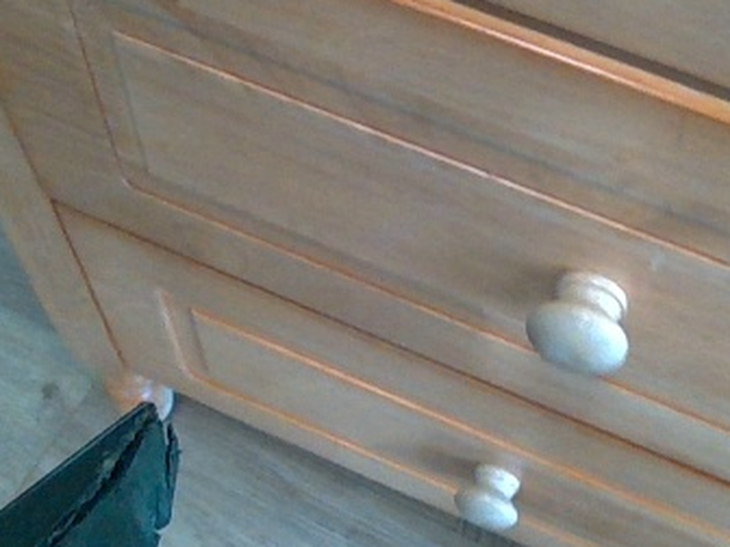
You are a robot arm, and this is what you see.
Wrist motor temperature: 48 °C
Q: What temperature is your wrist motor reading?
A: 48 °C
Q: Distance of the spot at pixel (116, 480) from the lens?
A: It's about 8.7 centimetres away.
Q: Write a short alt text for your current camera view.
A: A tilted close-up of a wooden piece of furniture with pale round handles, standing on a greyish floor.
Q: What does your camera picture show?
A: It shows the lower front of a light wooden chest with panelled fronts and round knobs, seen at an angle, with a dark green piece poking in at the bottom left.
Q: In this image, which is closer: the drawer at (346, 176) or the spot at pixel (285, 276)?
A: That's the drawer at (346, 176).
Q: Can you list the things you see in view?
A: Wooden drawers, round knobs, furniture foot, floor, dark green gripper part
